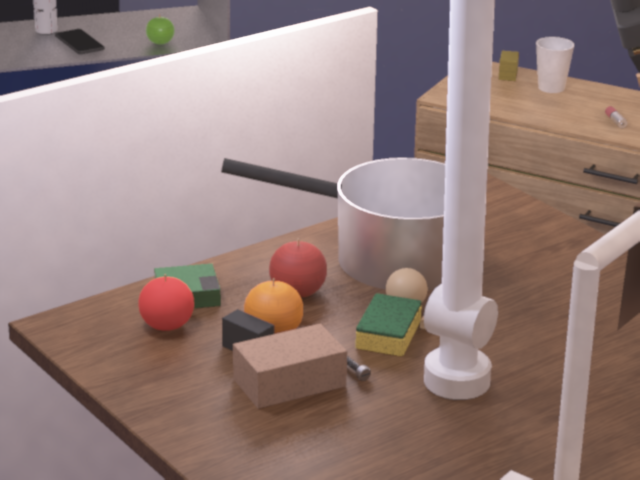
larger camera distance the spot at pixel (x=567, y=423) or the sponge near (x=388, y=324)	The sponge near (x=388, y=324).
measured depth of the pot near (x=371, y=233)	235 cm.
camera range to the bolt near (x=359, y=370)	216 cm.
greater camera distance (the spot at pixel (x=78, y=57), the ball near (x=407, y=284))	The spot at pixel (x=78, y=57).
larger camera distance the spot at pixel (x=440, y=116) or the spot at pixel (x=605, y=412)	The spot at pixel (x=440, y=116).
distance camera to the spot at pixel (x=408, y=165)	250 cm.
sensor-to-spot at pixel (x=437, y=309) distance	210 cm.
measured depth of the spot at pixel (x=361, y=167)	248 cm.
